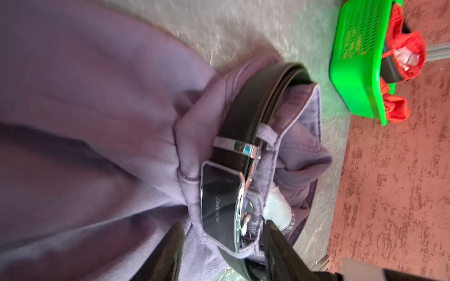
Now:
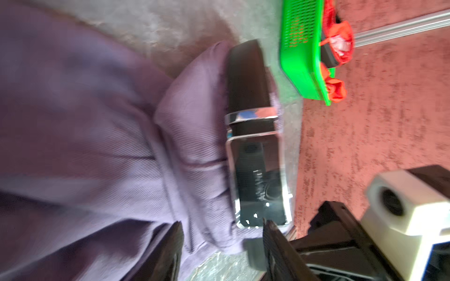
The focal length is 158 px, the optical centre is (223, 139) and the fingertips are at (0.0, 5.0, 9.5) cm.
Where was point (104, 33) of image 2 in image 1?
[181, 41]
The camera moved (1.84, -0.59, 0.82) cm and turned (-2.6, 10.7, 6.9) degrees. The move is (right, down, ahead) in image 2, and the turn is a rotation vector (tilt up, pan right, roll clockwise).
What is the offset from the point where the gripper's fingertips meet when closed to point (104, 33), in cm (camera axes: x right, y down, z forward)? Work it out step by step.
Match in image 1: (181, 41)
Lens distortion: small
With the camera's turn undone = (181, 41) rotated by (2.6, -10.7, -6.9) degrees = (132, 31)
Parallax in x = 132 - 104 = 28 px
Pixels from centre = 132 - 223 = -91 px
Depth = (focal length * move right - pixels from centre * move ahead) / parallax = (158 * 1.84 - (-91) * 0.82) / 28 = (290.72 - (-74.62)) / 28 = 365.34 / 28 = 13.0 cm
Right of the camera ~ -9.9 cm
Down from the camera ~ -8.2 cm
Offset = (right, down, depth) - fingertips = (-9.9, -8.2, 13.0) - (0.0, 5.0, 9.5) = (-9.9, -13.2, 3.5) cm
If I closed now, would that point be between the fingertips? no
